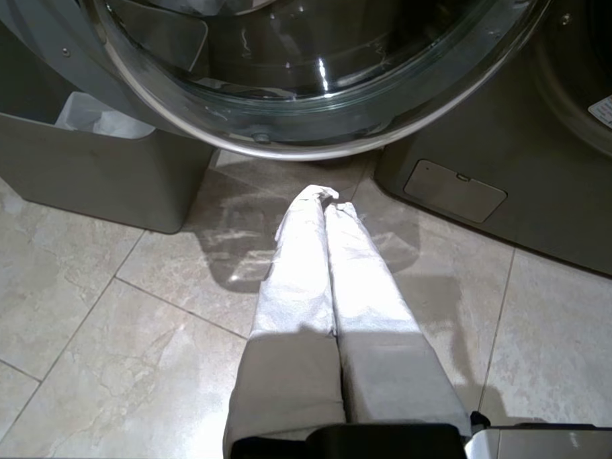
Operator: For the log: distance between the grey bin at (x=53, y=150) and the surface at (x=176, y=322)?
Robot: roughly 344 mm
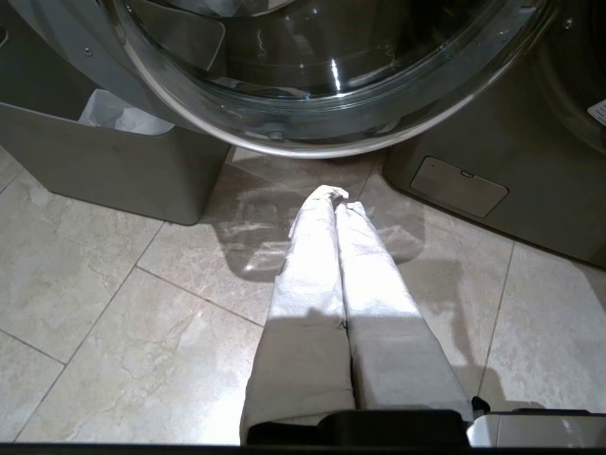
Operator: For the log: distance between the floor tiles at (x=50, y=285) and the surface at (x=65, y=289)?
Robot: roughly 32 mm
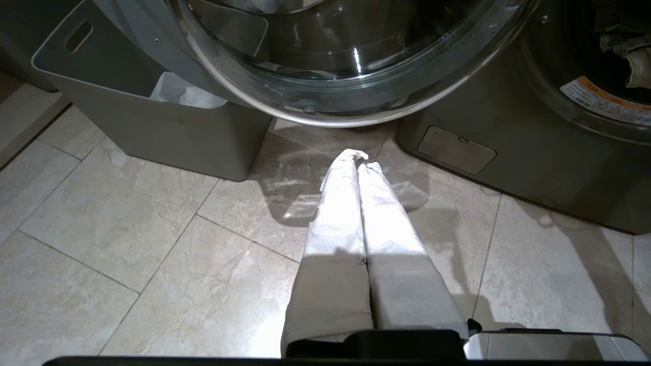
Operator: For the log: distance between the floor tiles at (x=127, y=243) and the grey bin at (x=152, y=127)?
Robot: roughly 288 mm
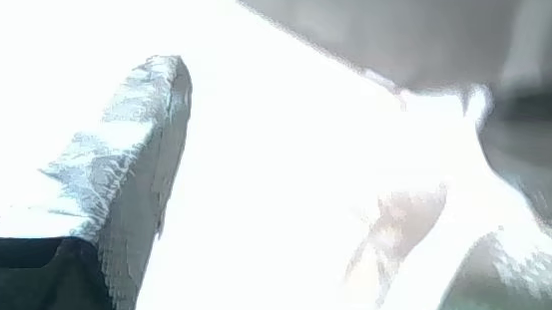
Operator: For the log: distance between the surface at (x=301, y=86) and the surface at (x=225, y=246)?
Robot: roughly 175 mm
